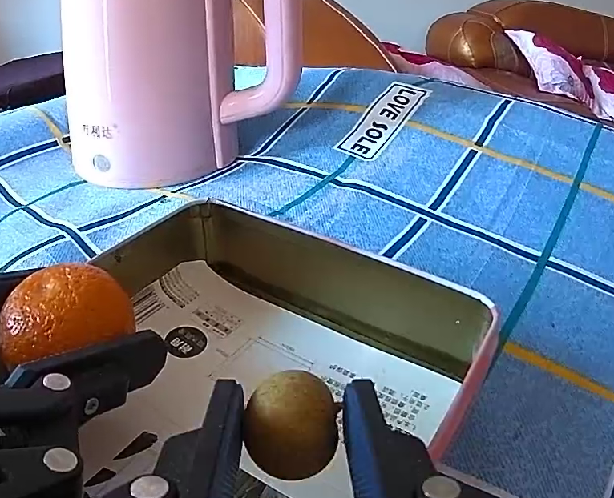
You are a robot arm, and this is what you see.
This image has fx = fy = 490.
the surface at (498, 18) depth estimate: 216.7 centimeters.
the surface at (255, 234) distance from lens: 23.0 centimeters.
measured depth of the surface at (604, 30): 233.0 centimeters.
